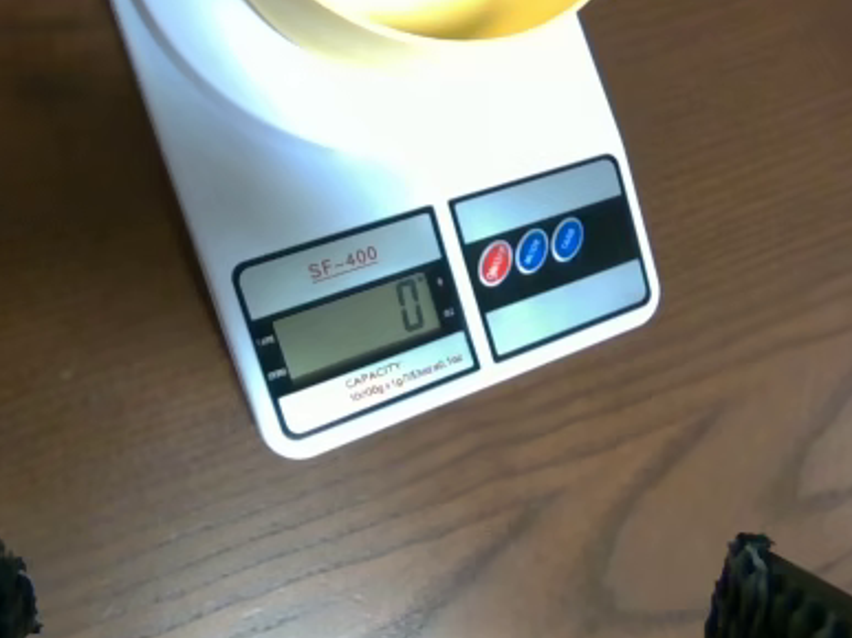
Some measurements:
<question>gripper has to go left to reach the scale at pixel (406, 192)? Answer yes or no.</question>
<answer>No</answer>
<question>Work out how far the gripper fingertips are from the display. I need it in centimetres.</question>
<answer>13.4 centimetres</answer>
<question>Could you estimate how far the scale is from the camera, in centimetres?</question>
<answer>22.5 centimetres</answer>
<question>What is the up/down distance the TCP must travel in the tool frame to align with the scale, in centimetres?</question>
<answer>Up 1.4 centimetres</answer>
